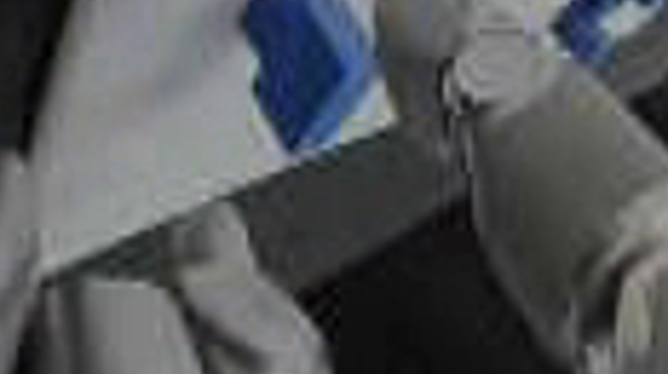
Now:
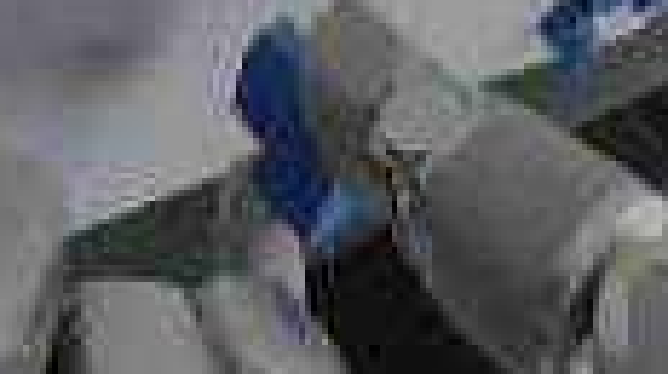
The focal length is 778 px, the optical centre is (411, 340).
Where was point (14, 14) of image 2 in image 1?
[134, 17]
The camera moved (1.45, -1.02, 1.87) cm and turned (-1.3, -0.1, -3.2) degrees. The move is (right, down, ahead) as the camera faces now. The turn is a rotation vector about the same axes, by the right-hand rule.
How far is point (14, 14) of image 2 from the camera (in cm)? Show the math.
In image 1: (134, 17)
Lens distortion: too large to triangulate
Depth: about 10.1 cm
